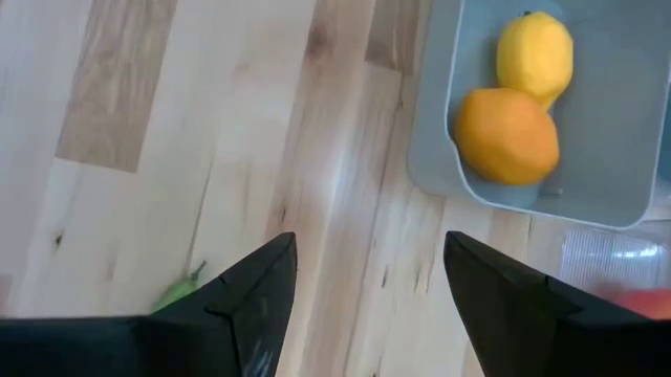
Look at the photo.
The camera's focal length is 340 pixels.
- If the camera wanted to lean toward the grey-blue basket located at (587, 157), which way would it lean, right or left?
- Right
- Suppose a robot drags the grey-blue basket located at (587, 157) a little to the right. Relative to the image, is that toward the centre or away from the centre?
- Away from the centre
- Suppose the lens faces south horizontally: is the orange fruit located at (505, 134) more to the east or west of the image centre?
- West
